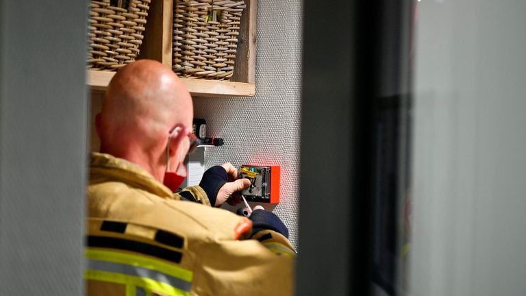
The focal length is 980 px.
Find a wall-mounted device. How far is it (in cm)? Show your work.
Location: (261, 183)
Edges: (244, 164), (279, 201)
Span in pixels = √((279 − 244)² + (201 − 164)²) = 51 px
Actual span ≈ 12.3 cm
Depth = focal length × actual span ÷ span in pixels = 980 × 12.3 ÷ 51 = 236.4 cm
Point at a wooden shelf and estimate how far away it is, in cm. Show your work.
Location: (190, 83)
Edges: (88, 78), (255, 90)
Span in pixels = √((255 − 88)² + (90 − 78)²) = 167 px
Actual span ≈ 37.9 cm
Depth = focal length × actual span ÷ span in pixels = 980 × 37.9 ÷ 167 = 222.4 cm
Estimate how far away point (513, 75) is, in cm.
110.8
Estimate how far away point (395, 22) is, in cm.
112.1
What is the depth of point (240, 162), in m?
2.462
